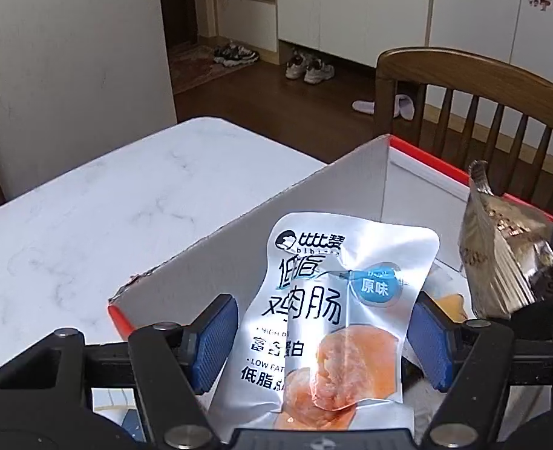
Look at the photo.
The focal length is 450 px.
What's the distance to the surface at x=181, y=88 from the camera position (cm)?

roughly 252.1 cm

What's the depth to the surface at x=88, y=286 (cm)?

roughly 41.7 cm

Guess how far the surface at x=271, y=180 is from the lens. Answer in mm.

roughly 535 mm

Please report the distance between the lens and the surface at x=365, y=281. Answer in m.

roughly 0.152 m

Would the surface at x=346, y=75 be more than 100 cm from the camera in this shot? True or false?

true

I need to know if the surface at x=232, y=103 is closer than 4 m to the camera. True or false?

true

